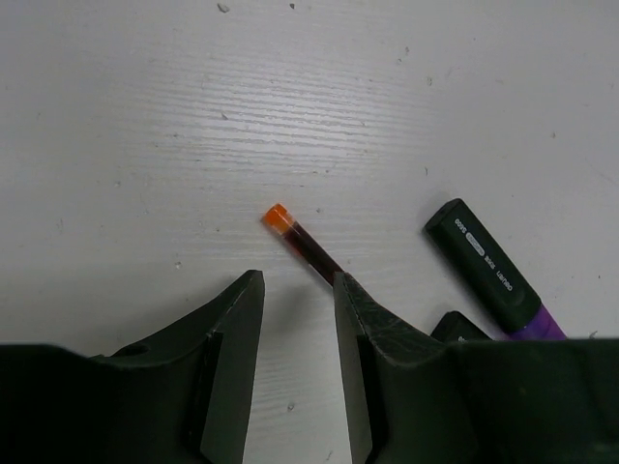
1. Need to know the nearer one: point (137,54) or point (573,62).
point (137,54)
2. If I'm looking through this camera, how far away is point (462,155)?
0.194 m
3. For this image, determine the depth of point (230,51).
0.157 m
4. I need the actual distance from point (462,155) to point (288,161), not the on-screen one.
0.092 m
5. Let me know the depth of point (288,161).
0.166 m
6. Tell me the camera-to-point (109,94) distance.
0.144 m
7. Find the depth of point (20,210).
0.137 m
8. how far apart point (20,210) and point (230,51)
0.101 m
